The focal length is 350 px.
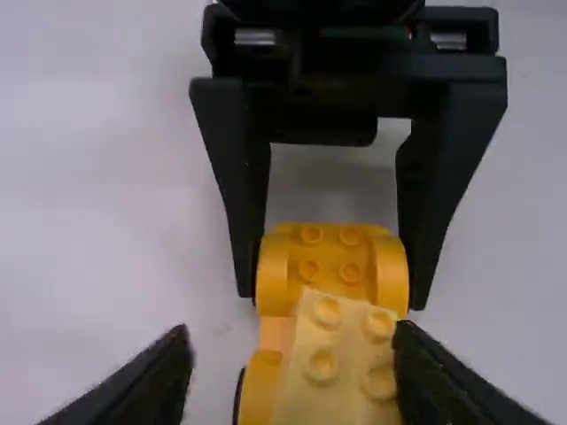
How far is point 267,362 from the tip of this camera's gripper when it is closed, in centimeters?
2.0

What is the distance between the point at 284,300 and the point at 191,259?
6.2 cm

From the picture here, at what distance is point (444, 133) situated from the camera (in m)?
0.11

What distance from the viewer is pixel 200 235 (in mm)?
172

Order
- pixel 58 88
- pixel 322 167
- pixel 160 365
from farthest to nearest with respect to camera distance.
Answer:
pixel 58 88, pixel 322 167, pixel 160 365

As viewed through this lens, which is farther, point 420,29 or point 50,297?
point 50,297

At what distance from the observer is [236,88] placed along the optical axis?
0.11 meters

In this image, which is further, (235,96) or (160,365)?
(235,96)

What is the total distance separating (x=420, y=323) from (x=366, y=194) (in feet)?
0.23

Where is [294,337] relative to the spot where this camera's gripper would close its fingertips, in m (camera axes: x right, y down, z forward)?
(0.001, 0.001, 0.005)

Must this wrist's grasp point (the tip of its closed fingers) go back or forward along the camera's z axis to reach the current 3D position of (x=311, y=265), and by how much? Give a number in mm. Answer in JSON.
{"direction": "forward", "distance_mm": 33}

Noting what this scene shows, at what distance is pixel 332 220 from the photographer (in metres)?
0.17

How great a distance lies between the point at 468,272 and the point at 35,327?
0.20 meters

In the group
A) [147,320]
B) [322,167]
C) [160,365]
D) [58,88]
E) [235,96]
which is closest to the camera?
[160,365]

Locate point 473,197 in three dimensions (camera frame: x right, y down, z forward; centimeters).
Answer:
(9.5, -0.9, 17.8)

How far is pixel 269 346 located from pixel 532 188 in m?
0.16

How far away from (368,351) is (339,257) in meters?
0.04

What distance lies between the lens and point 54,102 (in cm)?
23.0

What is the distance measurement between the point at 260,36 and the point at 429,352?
104 mm

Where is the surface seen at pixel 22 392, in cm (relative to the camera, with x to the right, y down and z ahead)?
(-10.7, 7.1, 13.7)

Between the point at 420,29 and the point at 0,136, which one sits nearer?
the point at 420,29

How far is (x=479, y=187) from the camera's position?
18.2 centimetres

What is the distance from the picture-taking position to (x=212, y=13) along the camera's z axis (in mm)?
114

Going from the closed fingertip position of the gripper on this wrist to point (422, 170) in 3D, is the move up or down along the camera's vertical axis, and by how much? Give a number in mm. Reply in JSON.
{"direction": "up", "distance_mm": 51}

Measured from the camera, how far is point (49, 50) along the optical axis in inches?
10.30

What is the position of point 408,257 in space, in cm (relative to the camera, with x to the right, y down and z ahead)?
(4.5, 1.6, 13.1)

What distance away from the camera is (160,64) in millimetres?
247
